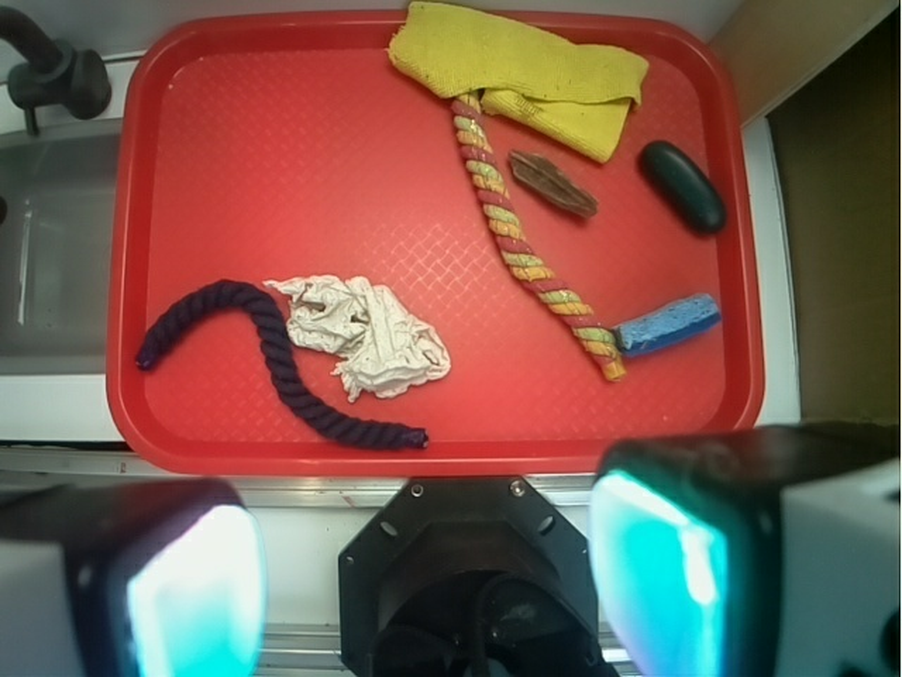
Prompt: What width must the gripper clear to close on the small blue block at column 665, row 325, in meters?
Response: 0.024 meters.

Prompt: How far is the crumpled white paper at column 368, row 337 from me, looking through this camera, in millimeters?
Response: 268 millimeters.

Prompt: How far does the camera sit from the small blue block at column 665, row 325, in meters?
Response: 0.275 meters.

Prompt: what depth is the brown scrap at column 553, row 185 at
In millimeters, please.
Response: 285 millimeters.

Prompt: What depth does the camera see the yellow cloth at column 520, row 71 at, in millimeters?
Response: 282 millimeters.

